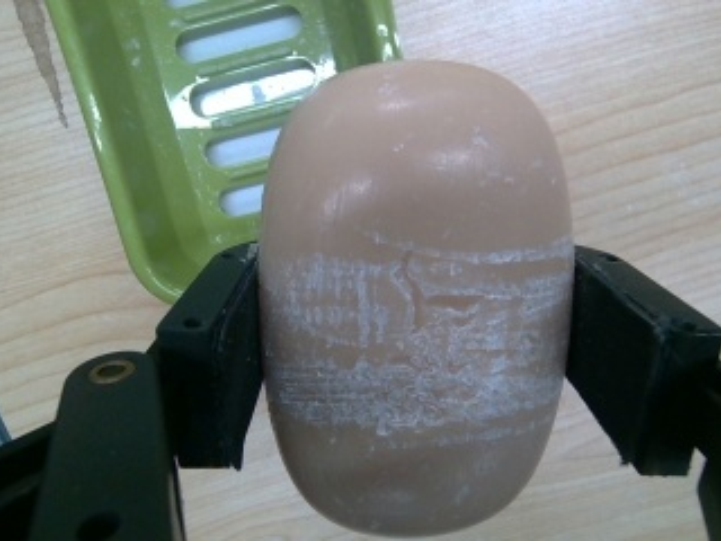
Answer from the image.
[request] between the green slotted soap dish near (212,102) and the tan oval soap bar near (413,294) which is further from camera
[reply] green slotted soap dish
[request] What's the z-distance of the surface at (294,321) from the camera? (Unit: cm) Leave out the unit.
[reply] 8.3
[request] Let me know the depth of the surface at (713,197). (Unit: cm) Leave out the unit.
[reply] 18.2
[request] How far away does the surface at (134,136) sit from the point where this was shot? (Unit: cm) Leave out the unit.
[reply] 15.0
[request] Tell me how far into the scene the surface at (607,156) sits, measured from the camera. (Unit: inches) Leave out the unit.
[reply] 7.0
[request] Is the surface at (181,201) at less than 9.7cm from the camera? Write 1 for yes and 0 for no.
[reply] 0
